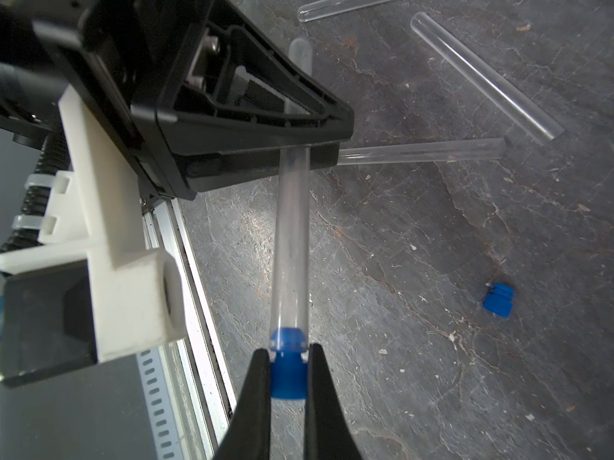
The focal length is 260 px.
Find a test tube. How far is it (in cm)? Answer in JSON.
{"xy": [288, 331], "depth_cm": 9.2}
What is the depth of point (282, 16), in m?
0.302
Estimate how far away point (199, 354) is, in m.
0.299
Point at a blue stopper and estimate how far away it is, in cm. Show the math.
Pixel: (497, 302)
Opposite edges: (494, 313), (506, 285)
Size in the image = √((506 − 494)² + (313 − 285)²) = 30 px
True size ≈ 2.1 cm
Distance = focal length × true size / size in the image = 260 × 2.1 / 30 = 18.2 cm
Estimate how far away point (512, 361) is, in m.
0.192
